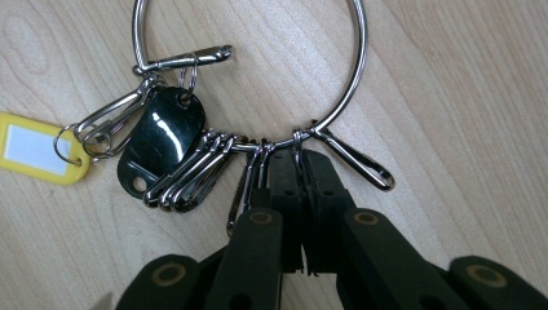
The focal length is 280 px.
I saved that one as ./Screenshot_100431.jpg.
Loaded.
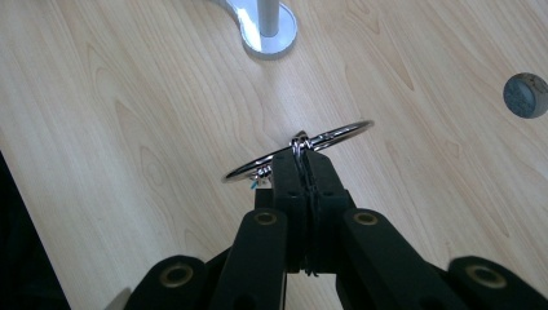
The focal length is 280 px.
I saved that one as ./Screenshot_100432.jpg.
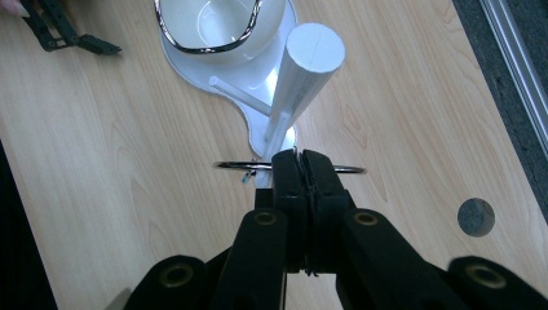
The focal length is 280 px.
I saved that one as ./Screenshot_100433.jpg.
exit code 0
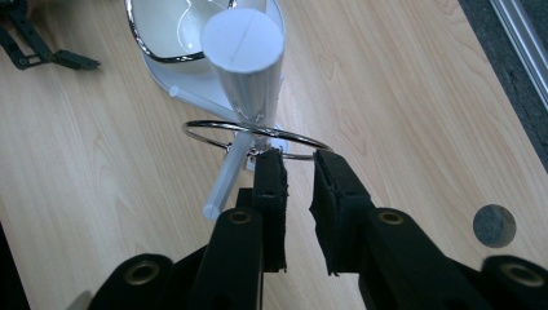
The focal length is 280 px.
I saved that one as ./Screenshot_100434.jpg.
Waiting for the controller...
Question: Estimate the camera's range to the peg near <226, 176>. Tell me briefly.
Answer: Around 3.6 inches.

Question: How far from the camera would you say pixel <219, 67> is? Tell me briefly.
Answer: 2.5 inches.

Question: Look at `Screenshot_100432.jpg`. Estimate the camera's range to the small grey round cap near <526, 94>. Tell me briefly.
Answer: Maybe 11.6 inches.

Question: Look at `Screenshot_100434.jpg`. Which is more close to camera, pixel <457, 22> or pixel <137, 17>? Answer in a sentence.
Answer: Pixel <137, 17> is in front.

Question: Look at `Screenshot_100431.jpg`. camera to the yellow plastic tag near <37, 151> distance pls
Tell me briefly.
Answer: About 4.2 inches from the camera.

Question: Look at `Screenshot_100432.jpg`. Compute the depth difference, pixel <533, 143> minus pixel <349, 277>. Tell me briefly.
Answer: by 8.7 inches

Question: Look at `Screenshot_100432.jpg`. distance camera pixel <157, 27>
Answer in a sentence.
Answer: It's about 11.8 inches away.

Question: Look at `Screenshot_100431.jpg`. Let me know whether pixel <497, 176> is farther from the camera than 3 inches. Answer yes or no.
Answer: Yes

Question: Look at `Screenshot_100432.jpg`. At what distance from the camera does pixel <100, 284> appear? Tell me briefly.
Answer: Close to 10.7 inches.

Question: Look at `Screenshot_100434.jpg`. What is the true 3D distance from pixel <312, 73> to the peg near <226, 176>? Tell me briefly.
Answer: ~10.5 inches

